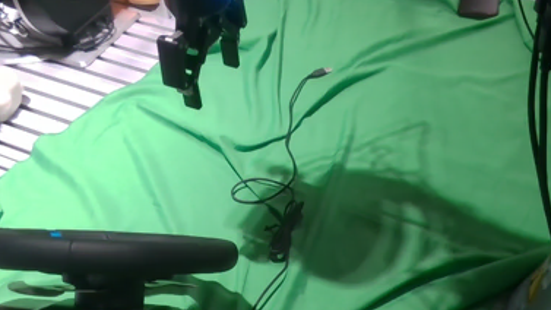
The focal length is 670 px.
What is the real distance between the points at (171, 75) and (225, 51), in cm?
11.3
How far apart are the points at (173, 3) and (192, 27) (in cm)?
3.1
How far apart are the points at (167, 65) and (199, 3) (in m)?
0.076
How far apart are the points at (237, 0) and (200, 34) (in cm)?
8.0
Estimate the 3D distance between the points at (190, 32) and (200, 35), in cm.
1.9
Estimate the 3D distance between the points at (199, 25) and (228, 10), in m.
0.088
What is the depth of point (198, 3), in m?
0.716
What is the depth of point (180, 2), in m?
0.718
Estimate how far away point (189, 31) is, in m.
0.739
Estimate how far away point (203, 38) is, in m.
0.757
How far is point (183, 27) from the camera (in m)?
0.741
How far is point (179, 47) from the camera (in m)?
0.725
